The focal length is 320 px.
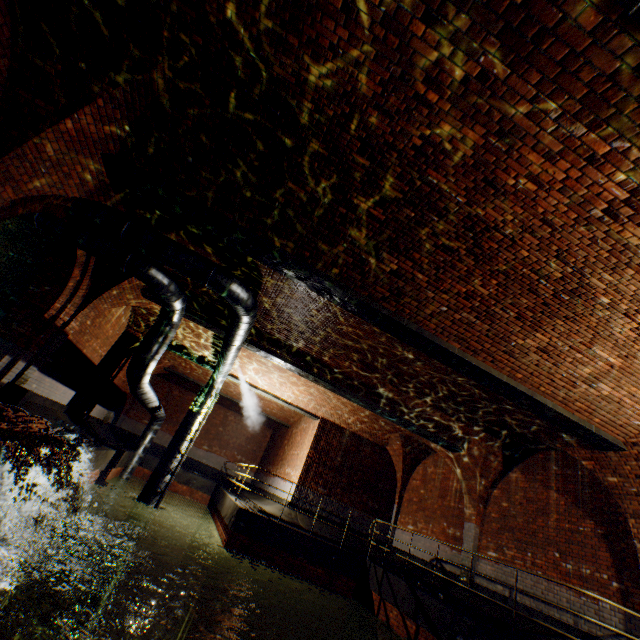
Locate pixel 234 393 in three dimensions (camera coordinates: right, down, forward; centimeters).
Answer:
(-495, 425, 1852)

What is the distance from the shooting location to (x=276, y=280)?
7.17 meters

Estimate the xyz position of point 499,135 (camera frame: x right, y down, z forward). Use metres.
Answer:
(1.92, -1.97, 3.42)

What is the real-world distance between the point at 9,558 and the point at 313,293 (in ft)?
29.8

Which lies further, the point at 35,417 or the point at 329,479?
the point at 329,479

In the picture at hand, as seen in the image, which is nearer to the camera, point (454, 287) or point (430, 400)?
point (454, 287)

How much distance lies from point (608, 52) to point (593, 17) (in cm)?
30

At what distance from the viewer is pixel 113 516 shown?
1714cm

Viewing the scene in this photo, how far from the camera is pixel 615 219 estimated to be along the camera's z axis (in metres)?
3.69

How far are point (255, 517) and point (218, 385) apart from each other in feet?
18.1

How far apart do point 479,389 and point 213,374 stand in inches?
418

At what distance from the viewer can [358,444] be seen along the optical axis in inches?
604

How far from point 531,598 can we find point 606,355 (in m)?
7.28

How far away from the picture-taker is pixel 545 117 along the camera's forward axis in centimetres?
309

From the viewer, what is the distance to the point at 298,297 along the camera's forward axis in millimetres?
7551

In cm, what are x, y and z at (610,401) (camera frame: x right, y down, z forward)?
(585, 164, 644)

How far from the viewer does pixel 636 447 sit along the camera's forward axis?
7.04 metres

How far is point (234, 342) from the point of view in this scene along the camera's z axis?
981 cm

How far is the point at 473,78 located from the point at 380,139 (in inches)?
45.7

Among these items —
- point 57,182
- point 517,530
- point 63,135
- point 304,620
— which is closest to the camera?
point 63,135

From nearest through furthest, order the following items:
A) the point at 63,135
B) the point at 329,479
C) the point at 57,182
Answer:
the point at 63,135
the point at 57,182
the point at 329,479

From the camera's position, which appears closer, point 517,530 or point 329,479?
point 517,530

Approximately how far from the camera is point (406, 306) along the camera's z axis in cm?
607
